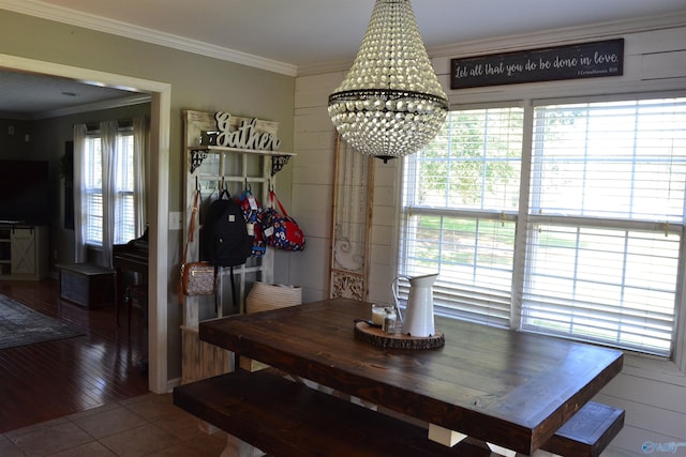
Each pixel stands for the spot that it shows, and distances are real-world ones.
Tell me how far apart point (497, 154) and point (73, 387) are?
3.25 meters

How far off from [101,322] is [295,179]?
269 cm

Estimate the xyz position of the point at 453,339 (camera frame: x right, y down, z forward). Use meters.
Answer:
(0.49, 0.50, 2.52)

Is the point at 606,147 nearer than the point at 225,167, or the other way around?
the point at 606,147

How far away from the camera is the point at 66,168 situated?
24.8ft

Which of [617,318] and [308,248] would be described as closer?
[617,318]

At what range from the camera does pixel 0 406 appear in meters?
3.57

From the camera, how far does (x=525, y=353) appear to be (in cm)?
234

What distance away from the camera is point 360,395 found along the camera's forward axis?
78.8 inches

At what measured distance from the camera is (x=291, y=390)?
8.58ft

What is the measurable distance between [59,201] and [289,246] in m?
5.24

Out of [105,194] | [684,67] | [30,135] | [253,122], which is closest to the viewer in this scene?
[684,67]

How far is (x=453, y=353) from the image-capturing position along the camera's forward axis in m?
2.31

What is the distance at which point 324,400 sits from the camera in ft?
8.27

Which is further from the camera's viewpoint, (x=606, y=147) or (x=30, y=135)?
(x=30, y=135)

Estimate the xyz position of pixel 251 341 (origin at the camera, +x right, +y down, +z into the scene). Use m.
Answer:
(-0.39, 0.48, 2.40)

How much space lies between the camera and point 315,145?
4418mm

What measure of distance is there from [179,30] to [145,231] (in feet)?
8.94

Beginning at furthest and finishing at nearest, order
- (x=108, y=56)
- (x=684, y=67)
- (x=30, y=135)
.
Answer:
1. (x=30, y=135)
2. (x=108, y=56)
3. (x=684, y=67)

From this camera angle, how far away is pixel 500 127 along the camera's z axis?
3.46 m

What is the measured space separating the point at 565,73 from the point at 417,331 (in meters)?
1.79

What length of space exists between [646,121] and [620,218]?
0.52 metres

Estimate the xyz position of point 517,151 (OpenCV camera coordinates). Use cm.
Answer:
(105, -46, 340)
